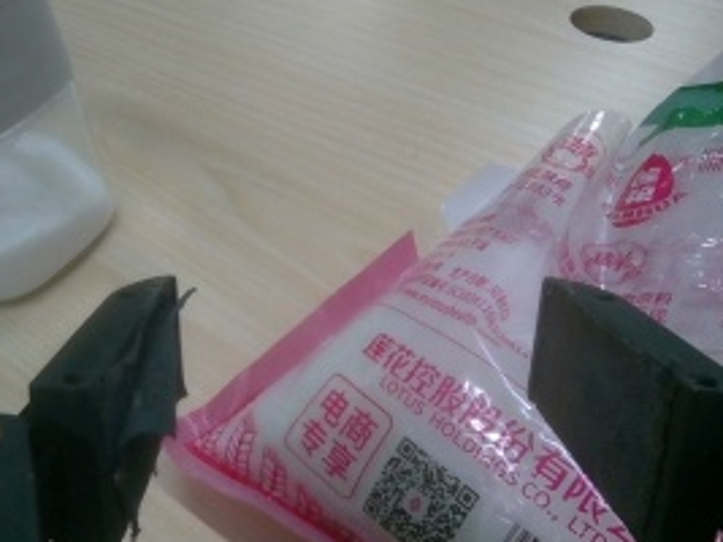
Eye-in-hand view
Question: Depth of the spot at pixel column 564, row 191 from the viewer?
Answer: 17.5 cm

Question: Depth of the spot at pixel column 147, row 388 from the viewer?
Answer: 7.7 cm

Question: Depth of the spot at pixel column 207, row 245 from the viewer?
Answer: 23.6 cm

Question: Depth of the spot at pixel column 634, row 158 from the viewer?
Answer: 21.2 cm

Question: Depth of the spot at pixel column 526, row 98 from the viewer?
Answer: 32.6 cm

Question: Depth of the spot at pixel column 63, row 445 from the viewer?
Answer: 6.2 cm

